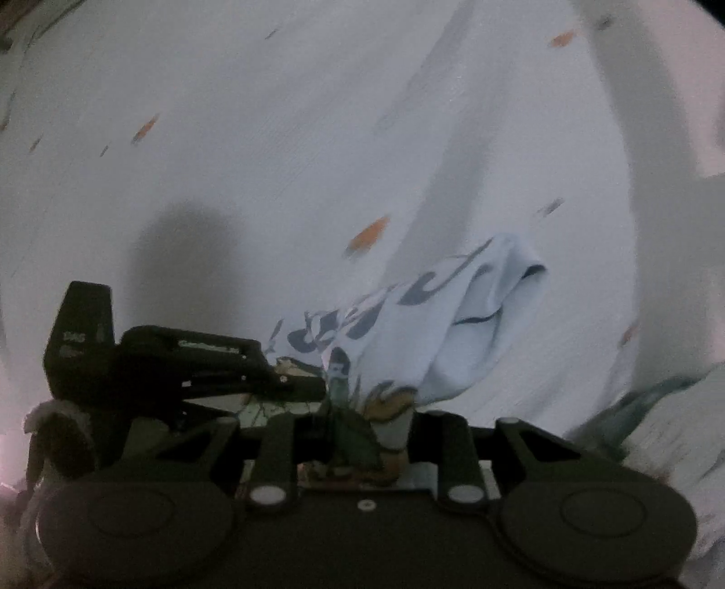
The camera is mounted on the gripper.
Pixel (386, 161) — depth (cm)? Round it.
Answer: 44
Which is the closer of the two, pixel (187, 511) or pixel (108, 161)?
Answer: pixel (187, 511)
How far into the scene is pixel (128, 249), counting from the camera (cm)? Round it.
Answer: 46
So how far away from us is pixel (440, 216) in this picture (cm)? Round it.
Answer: 45
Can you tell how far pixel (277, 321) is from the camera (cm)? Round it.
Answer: 46
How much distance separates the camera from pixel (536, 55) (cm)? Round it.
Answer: 41
